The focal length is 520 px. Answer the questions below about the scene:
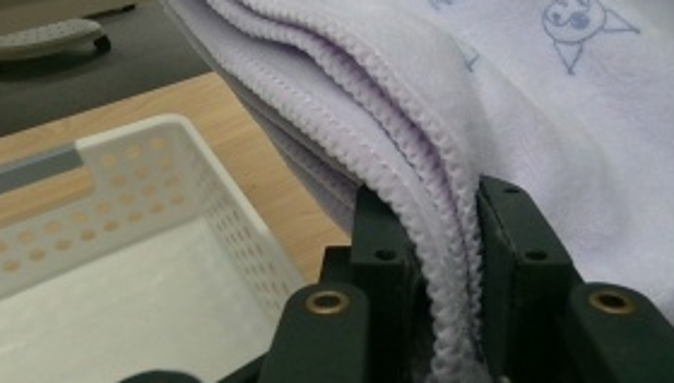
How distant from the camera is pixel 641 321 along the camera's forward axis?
0.205 feet

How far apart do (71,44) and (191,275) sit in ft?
5.51

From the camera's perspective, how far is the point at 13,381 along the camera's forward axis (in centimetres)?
30.4

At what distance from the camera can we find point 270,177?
1.381ft

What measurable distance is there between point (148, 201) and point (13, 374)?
12.3cm

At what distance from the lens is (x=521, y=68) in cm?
14.9

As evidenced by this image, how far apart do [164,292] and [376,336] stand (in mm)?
291

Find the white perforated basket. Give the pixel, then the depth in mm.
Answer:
(54,263), 351 mm

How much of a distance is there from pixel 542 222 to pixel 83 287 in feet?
1.10

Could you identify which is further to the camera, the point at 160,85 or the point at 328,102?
the point at 160,85

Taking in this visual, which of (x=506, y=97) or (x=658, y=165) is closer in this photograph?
(x=506, y=97)

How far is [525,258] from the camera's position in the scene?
2.90 inches

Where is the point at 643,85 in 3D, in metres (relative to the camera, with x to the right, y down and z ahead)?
(0.096, -0.033, 0.154)

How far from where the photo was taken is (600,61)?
0.15 metres

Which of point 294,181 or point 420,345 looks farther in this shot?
point 294,181

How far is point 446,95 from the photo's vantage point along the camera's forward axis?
0.10m

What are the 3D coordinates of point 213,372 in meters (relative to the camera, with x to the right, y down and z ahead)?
(-0.068, 0.101, 0.298)

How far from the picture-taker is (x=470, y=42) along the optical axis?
150mm
